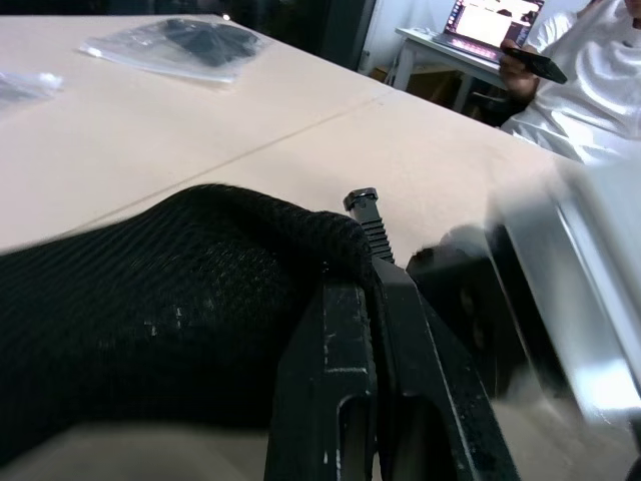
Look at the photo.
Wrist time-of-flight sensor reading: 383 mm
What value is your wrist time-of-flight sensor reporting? 383 mm
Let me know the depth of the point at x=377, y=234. Somewhere near 106 millimetres.
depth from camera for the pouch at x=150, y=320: Around 85 millimetres.
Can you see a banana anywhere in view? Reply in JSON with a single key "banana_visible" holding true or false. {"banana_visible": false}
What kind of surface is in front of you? It is a pale, light-coloured tabletop with a seam running across it.
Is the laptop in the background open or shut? The laptop is open, with its screen lit.
